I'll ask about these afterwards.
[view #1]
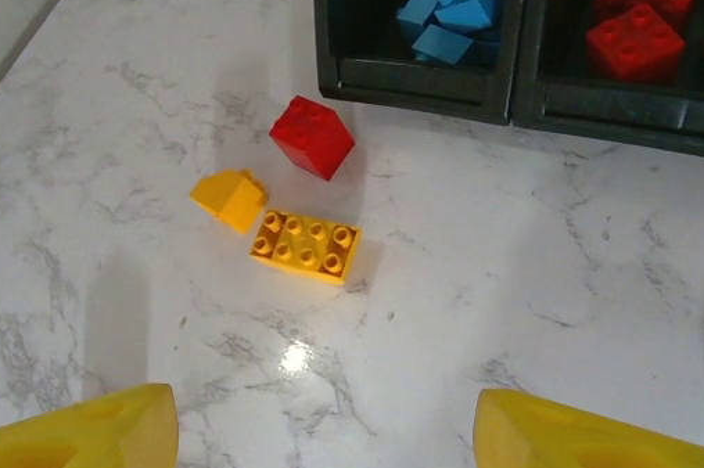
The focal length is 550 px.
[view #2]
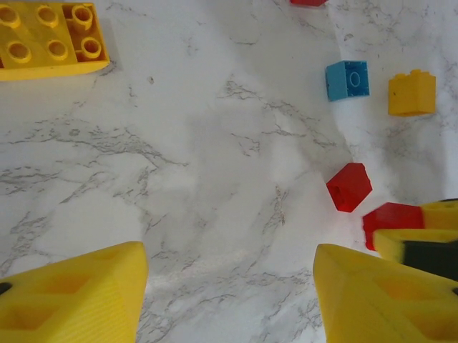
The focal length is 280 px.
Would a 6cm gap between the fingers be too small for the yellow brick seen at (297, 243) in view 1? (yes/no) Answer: no
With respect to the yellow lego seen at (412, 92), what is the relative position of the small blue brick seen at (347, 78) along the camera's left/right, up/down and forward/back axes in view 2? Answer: 8.4cm to the left, 0.1cm up, 4.0cm back
